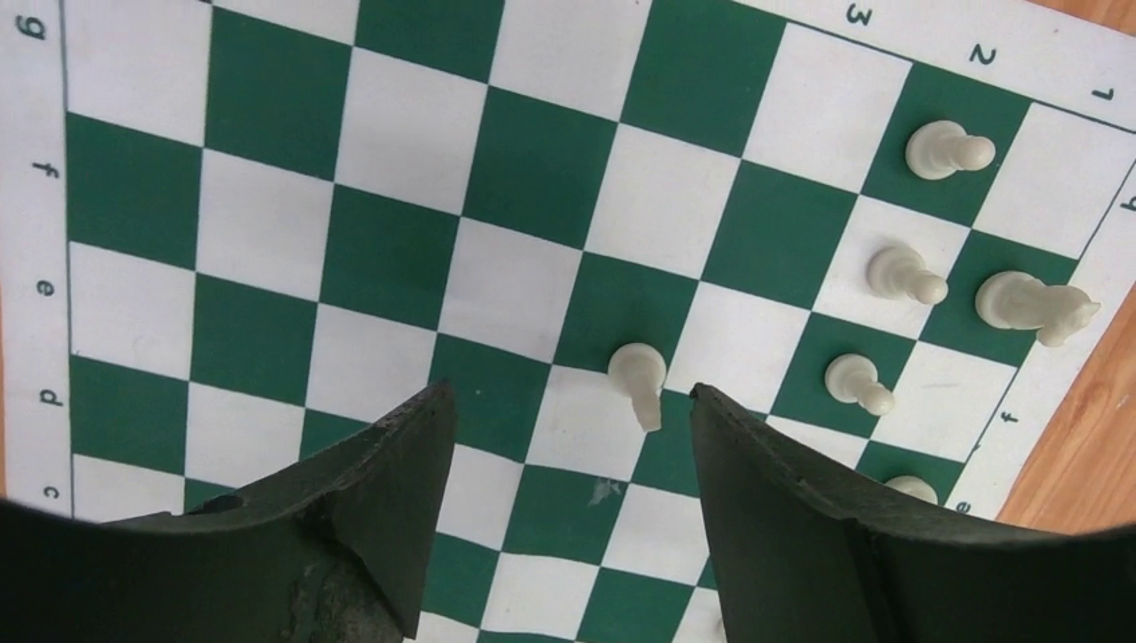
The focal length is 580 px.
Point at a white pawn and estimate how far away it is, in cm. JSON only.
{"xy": [639, 378], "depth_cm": 17.7}
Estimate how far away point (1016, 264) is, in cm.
17.6
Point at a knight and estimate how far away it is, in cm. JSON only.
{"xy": [1032, 306], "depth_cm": 16.3}
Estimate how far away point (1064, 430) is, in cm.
19.7
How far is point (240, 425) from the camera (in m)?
0.190
